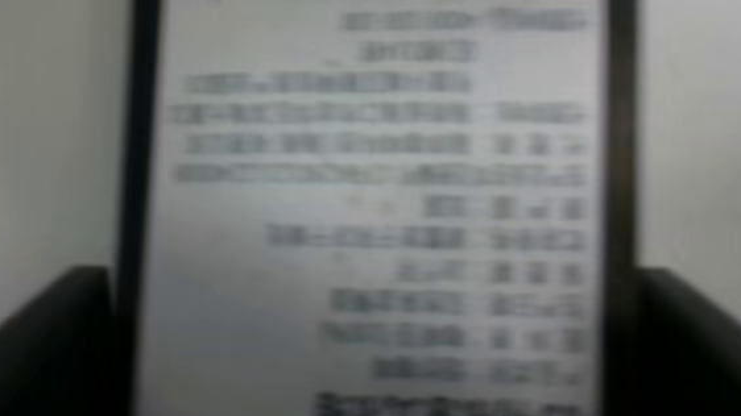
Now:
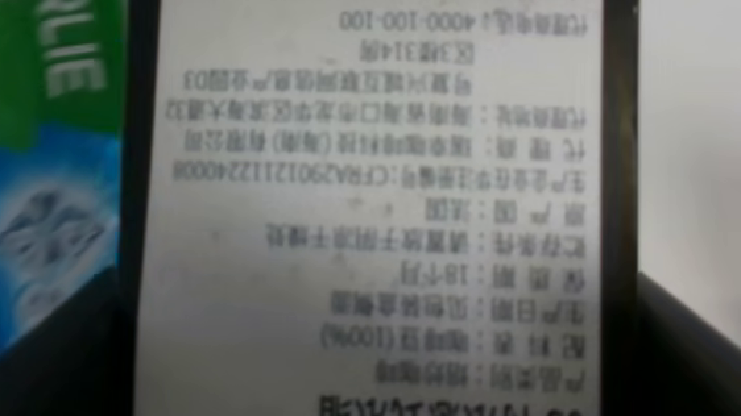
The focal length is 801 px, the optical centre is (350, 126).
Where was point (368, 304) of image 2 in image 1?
moved
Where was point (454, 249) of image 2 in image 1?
moved
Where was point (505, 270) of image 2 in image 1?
moved
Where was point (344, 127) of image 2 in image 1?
moved
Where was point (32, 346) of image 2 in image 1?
on the gripper
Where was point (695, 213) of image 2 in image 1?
[730, 270]
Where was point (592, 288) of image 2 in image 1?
moved
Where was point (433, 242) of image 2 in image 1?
moved
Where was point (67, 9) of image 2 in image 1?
out of view
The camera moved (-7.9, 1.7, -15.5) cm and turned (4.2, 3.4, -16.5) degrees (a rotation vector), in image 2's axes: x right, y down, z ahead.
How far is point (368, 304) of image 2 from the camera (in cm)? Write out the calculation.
In image 1: it moved, so can't triangulate
Depth by eye: about 10.1 cm
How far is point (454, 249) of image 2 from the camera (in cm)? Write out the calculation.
In image 1: it moved, so can't triangulate
Depth by eye: about 10.1 cm
